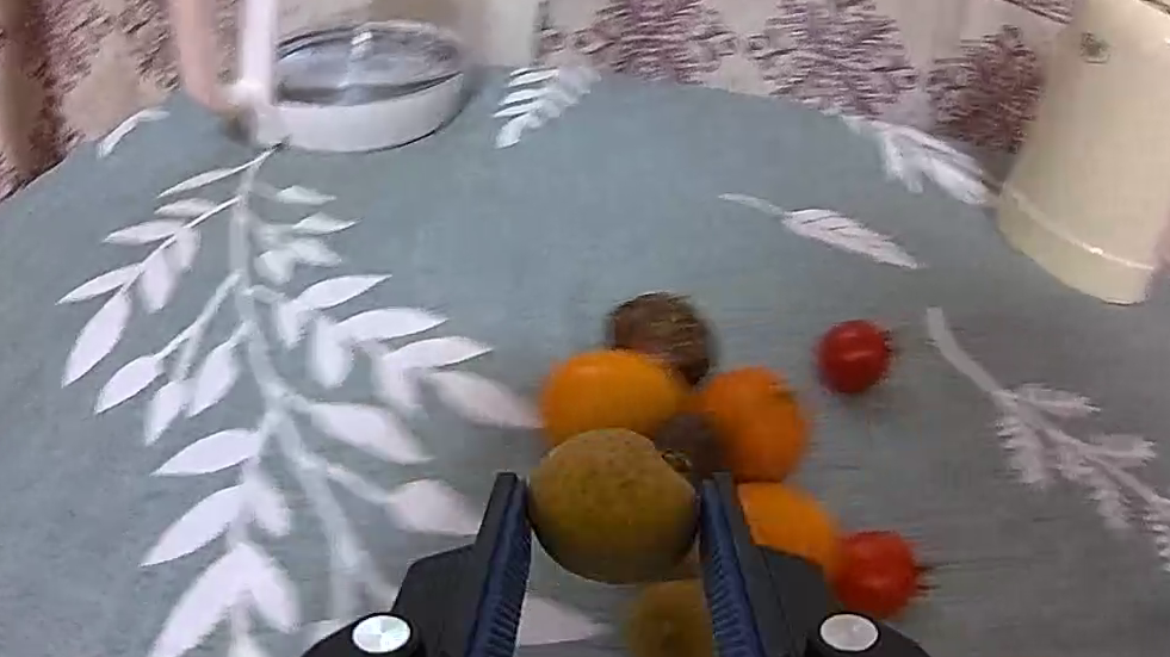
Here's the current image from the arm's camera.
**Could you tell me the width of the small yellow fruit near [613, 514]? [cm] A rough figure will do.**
3cm

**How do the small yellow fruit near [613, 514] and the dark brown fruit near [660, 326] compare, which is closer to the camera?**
The small yellow fruit

